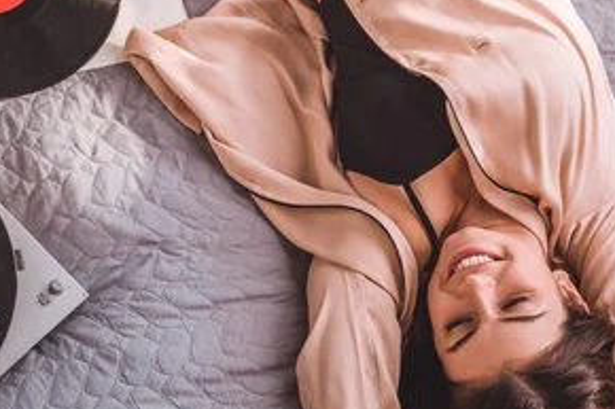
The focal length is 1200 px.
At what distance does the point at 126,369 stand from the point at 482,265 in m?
0.36

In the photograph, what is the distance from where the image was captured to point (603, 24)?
57.5 inches

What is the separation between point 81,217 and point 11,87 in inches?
6.2

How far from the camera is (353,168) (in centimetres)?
129

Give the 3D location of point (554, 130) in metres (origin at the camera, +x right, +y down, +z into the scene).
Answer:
(0.25, -0.07, 1.23)

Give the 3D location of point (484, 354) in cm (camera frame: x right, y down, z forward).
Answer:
(17, 14, 115)

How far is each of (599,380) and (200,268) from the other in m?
0.41

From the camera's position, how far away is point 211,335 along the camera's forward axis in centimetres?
121

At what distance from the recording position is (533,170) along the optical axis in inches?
48.1

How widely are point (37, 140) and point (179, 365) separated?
274 millimetres

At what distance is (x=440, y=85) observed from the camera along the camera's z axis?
122 cm

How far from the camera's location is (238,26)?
1.32m

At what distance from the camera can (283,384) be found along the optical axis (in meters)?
1.22

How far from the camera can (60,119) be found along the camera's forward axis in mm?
1241

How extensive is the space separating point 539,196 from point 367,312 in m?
0.21

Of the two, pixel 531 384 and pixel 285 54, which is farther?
pixel 285 54

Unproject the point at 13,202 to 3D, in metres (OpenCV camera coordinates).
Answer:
(-0.30, 0.00, 1.21)

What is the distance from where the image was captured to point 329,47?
136 centimetres

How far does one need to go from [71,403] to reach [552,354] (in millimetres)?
461
